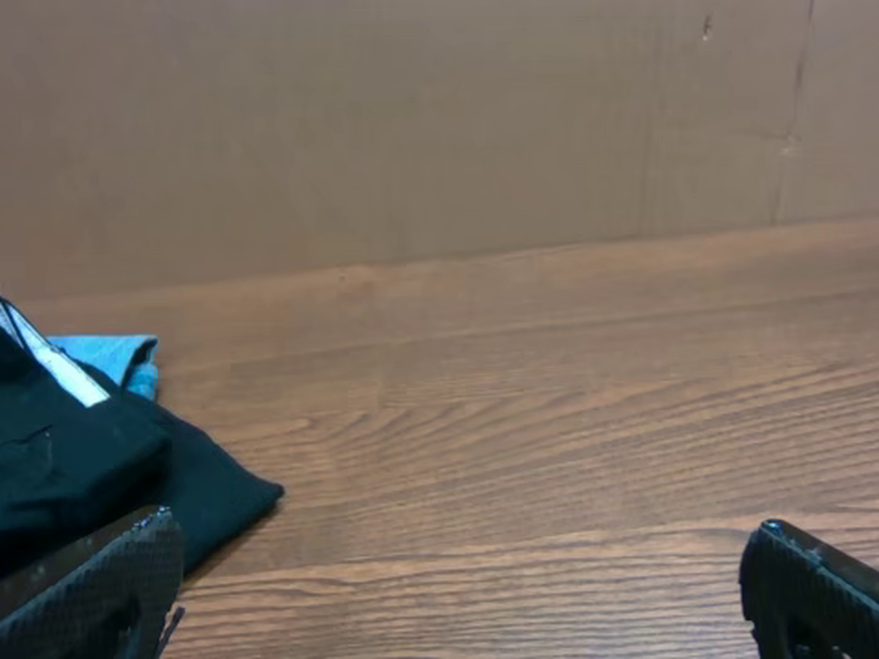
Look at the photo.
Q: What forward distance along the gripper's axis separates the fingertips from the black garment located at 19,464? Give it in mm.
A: 145
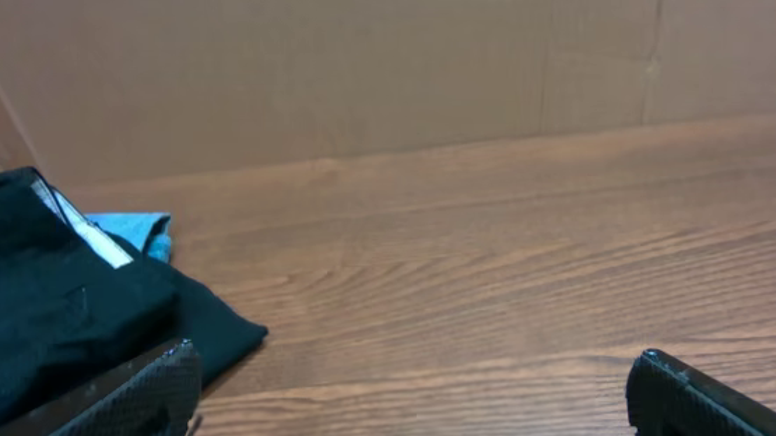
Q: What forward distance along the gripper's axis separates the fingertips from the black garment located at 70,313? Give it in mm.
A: 140
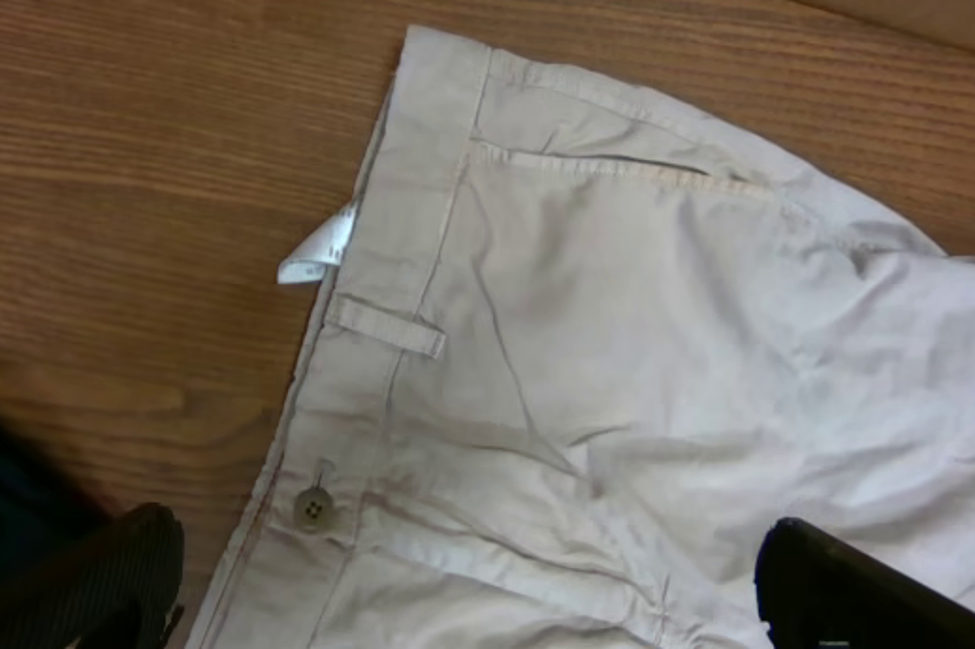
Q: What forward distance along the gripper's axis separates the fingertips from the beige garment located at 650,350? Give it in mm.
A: 195
